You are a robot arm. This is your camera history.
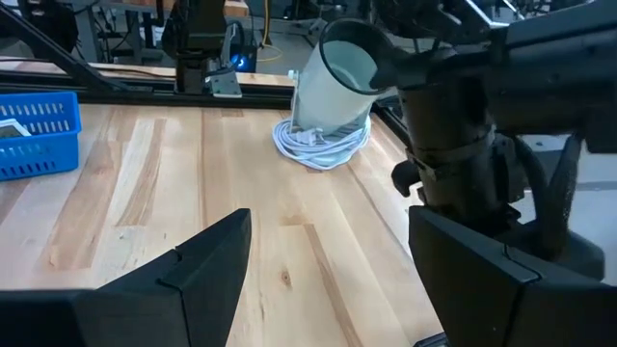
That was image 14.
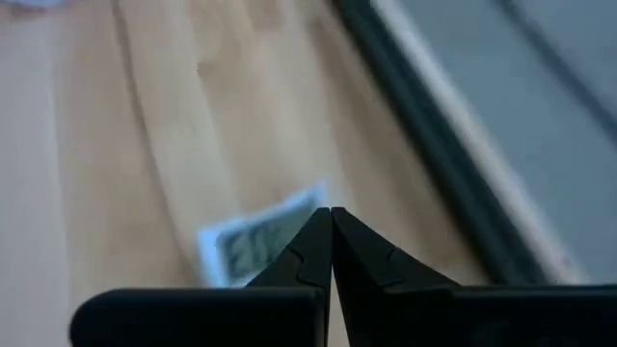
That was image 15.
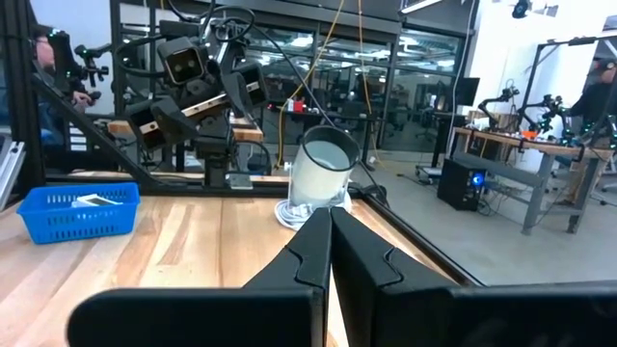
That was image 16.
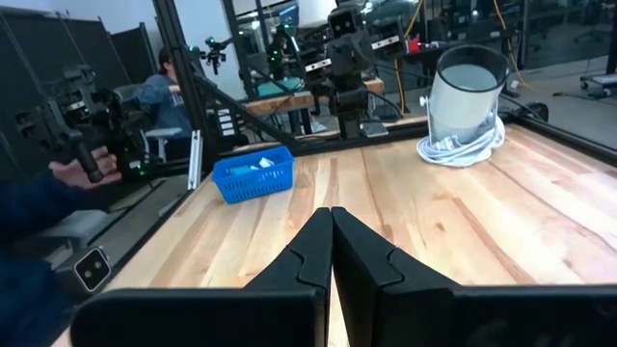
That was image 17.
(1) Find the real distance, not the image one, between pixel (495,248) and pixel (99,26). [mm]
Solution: 3962
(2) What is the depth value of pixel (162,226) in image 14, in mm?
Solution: 328
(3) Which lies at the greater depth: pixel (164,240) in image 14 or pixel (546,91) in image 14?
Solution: pixel (164,240) in image 14
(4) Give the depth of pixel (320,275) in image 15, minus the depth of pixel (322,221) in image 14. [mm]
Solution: -315
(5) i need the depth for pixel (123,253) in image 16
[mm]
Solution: 461
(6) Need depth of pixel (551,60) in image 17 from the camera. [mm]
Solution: 4390
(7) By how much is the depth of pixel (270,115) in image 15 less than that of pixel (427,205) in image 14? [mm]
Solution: 73
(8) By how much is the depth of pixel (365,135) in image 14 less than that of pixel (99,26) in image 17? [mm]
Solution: 2660
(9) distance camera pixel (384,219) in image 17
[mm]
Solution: 443
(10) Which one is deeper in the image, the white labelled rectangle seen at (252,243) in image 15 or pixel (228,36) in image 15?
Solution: pixel (228,36) in image 15
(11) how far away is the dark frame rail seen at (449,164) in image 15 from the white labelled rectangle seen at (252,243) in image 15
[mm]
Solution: 102
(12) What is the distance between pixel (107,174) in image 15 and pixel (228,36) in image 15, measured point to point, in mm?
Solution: 110
